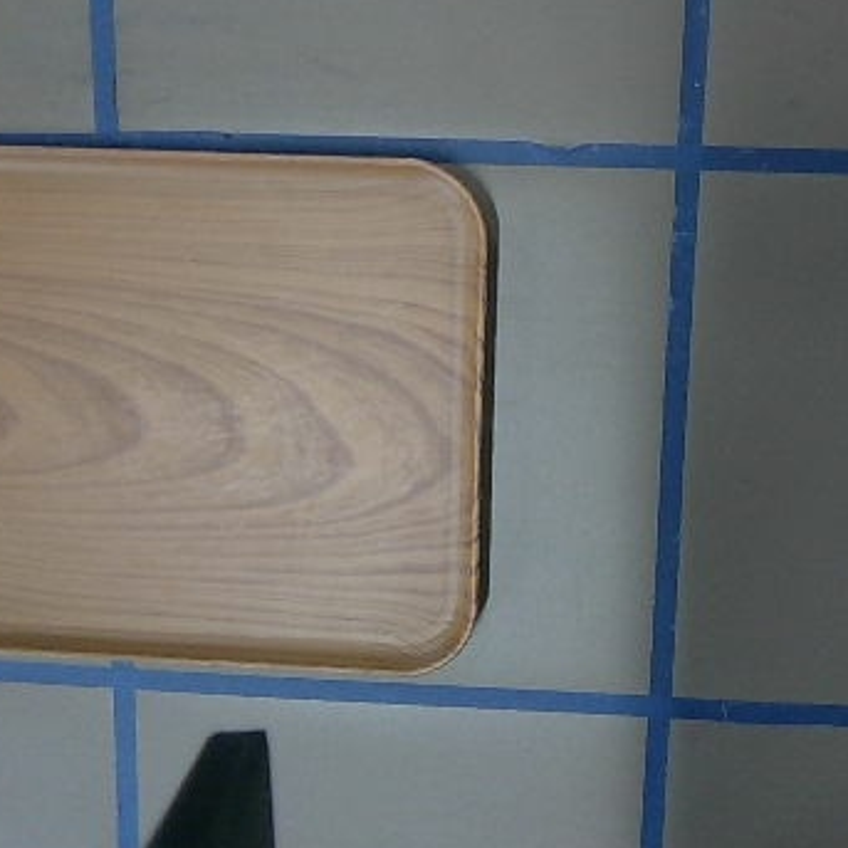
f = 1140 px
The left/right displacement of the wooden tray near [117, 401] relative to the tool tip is 18.8 centimeters left.
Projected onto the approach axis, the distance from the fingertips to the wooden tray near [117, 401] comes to 33.6 centimeters.
